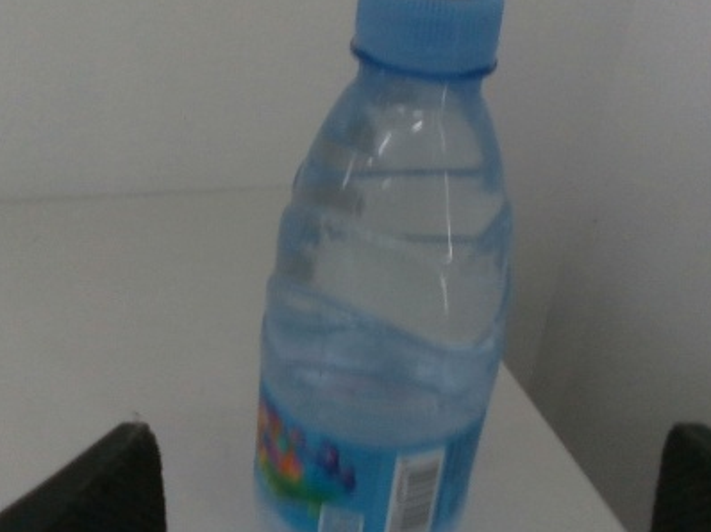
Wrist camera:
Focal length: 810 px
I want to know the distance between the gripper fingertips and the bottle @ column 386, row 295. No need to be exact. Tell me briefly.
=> About 7 centimetres straight-line.
